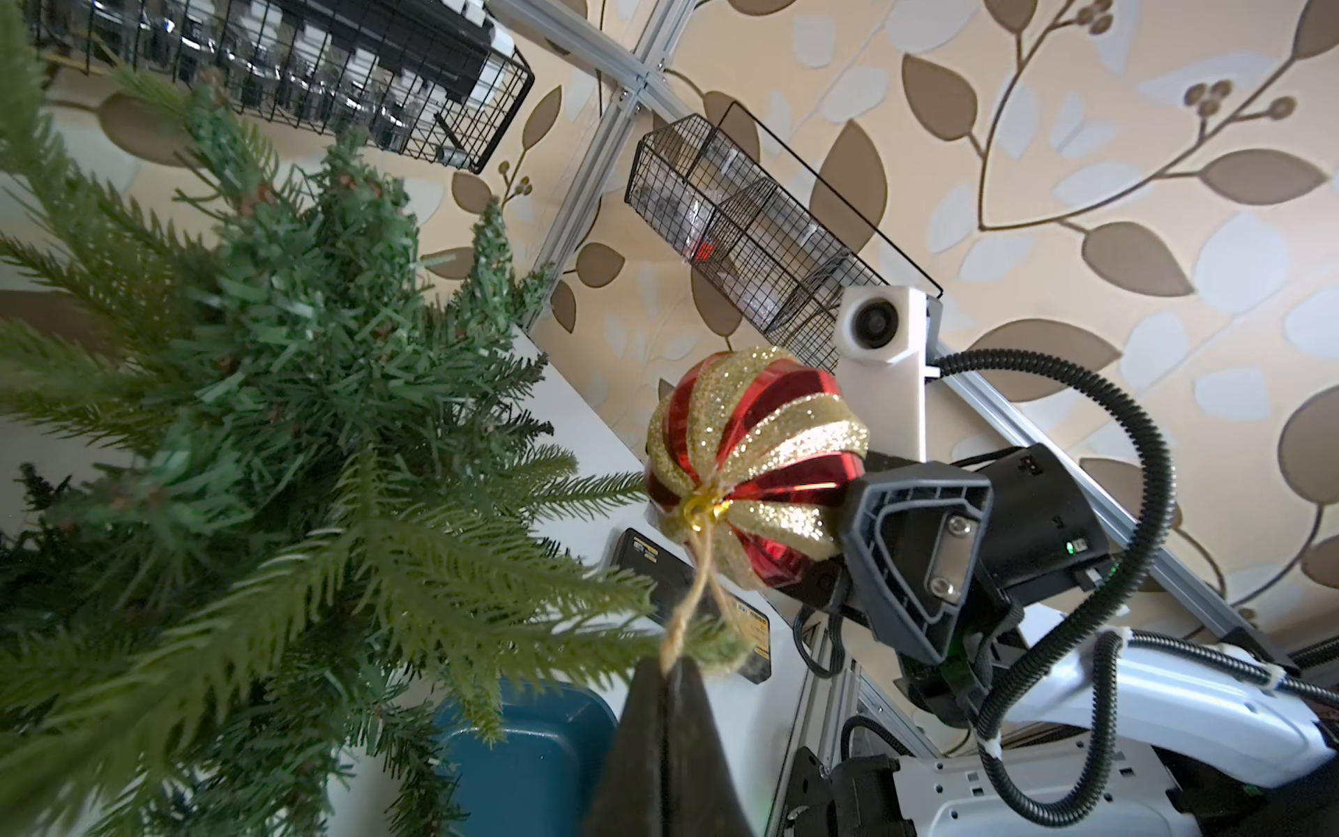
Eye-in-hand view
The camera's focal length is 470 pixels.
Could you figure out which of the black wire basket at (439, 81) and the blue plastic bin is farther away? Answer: the blue plastic bin
